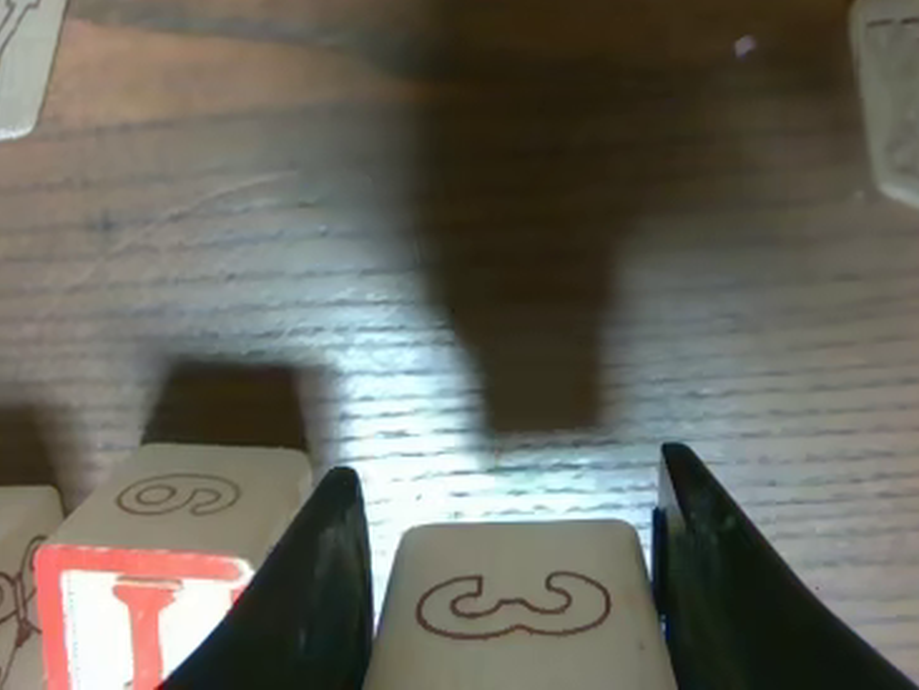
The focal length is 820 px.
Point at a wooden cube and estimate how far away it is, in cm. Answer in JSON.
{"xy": [515, 603], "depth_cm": 8.5}
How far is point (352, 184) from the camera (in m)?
0.126
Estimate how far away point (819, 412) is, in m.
0.129
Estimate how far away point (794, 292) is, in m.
0.125
